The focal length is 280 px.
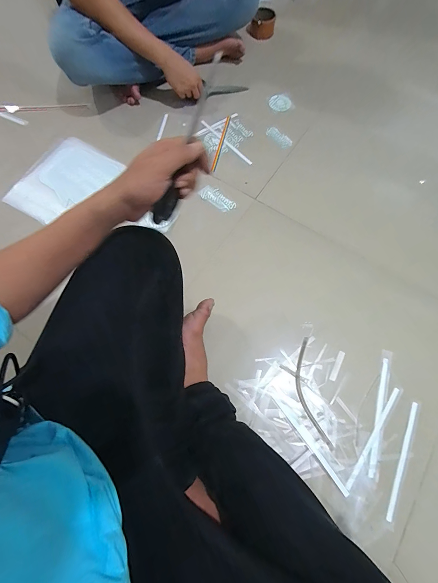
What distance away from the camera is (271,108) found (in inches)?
33.35

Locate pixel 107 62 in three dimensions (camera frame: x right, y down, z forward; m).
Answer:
(-0.284, -0.585, 0.704)

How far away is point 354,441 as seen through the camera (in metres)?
0.55

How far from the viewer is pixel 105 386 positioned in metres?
0.43

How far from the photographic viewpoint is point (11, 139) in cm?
85.2

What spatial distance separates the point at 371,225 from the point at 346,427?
50.5 centimetres

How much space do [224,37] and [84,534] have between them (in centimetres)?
119.6

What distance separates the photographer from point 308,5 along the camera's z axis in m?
1.03

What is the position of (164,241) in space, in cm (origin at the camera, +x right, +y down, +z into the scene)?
(-8.9, -8.2, 45.0)

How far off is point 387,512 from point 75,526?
53.5 cm

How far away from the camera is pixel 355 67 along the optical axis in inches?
42.29

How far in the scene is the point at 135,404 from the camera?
1.462ft

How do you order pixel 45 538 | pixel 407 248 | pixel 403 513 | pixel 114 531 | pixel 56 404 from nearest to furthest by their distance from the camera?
pixel 45 538 → pixel 114 531 → pixel 56 404 → pixel 403 513 → pixel 407 248

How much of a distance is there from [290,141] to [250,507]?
868 mm

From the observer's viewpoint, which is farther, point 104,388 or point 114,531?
point 104,388

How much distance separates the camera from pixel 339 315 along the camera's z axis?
0.63 meters

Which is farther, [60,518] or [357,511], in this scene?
[357,511]

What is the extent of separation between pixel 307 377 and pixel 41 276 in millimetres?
517

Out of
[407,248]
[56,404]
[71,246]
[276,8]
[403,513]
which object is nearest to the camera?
[71,246]

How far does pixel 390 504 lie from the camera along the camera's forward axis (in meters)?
0.51

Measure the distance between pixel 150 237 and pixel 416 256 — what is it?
0.64 meters

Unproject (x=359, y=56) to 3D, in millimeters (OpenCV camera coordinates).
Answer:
(545, -912, 1066)
